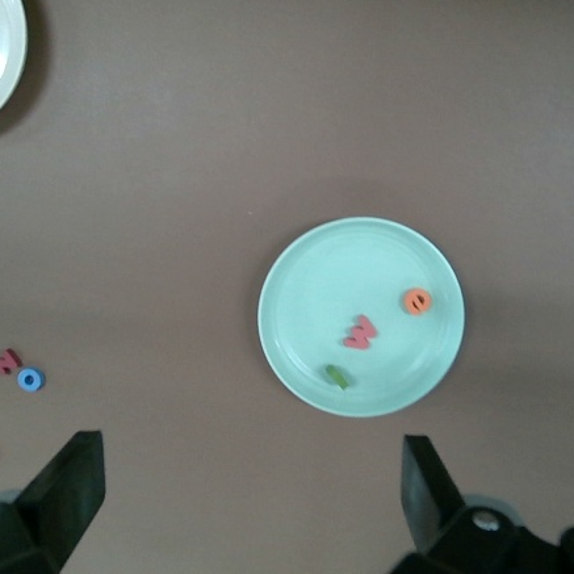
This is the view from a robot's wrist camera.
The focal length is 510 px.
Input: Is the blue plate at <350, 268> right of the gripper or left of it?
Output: Looks like right.
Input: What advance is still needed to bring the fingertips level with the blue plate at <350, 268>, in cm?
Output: Around 34.5 centimeters forward.
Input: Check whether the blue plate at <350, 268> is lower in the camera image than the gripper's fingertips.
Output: No.
